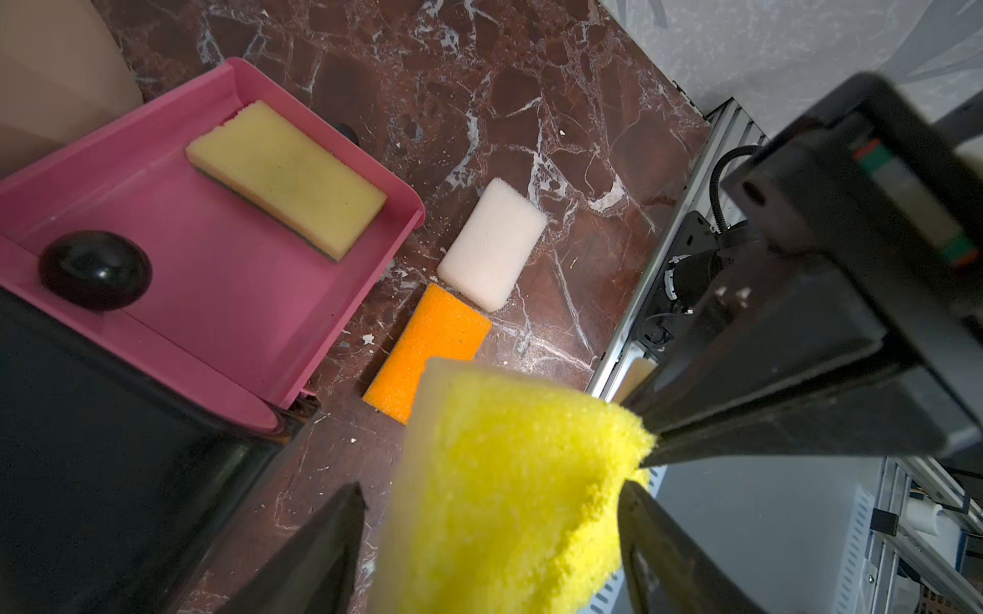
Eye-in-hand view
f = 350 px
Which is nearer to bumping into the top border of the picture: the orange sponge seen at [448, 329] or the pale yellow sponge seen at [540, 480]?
the orange sponge
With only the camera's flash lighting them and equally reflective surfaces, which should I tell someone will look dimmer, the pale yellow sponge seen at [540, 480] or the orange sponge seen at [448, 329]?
the orange sponge
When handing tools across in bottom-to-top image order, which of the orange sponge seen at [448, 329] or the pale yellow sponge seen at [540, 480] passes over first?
the pale yellow sponge
